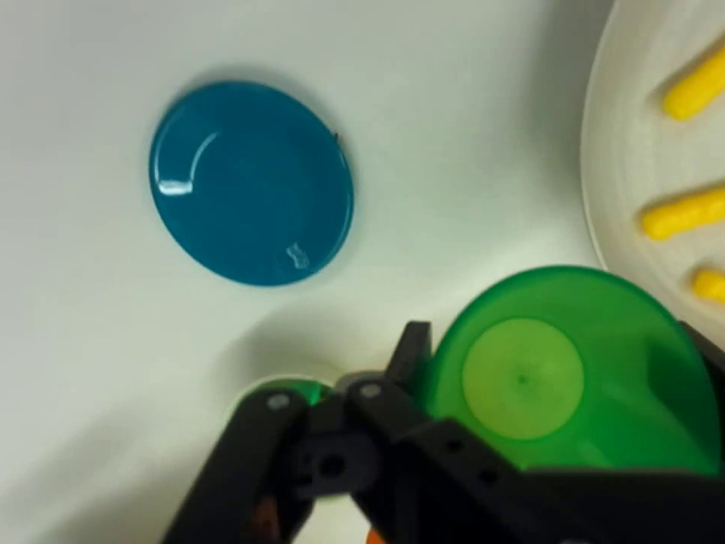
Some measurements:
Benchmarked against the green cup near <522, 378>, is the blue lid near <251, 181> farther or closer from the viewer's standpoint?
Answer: farther
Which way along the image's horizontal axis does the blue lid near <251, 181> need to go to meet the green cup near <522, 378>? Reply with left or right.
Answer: right
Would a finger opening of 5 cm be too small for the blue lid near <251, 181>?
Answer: yes
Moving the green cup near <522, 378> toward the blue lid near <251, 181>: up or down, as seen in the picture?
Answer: up
